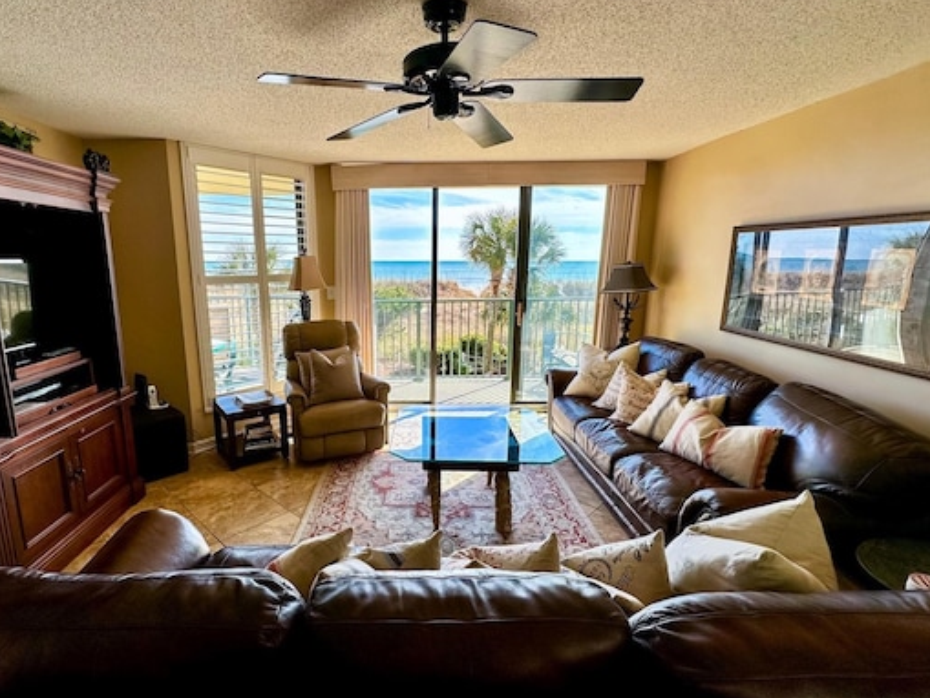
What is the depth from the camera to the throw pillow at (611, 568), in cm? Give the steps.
Edge pixels: (563, 565), (664, 539)
True span parallel to the image plane ≈ 26.4 cm
Span in pixels = √((664 - 563)² + (565 - 539)²) = 104 px
Focal length ≈ 460 px
Depth = focal length × true span / span in pixels = 460 × 26.4 / 104 = 116.8 cm
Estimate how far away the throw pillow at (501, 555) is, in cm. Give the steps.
Edge pixels: (453, 556), (558, 539)
True span parallel to the image plane ≈ 27.5 cm
Span in pixels = √((558 - 453)² + (556 - 539)²) = 106 px
Depth = focal length × true span / span in pixels = 460 × 27.5 / 106 = 119.3 cm
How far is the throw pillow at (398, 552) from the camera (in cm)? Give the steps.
Edge pixels: (352, 554), (442, 551)
True span parallel to the image plane ≈ 24.1 cm
Span in pixels = √((442 - 352)² + (554 - 551)²) = 90 px
Depth = focal length × true span / span in pixels = 460 × 24.1 / 90 = 123.2 cm
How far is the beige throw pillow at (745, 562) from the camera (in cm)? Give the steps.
Edge pixels: (670, 588), (825, 586)
True span parallel to the image plane ≈ 35.5 cm
Span in pixels = √((825 - 670)² + (588 - 586)²) = 155 px
Depth = focal length × true span / span in pixels = 460 × 35.5 / 155 = 105.4 cm
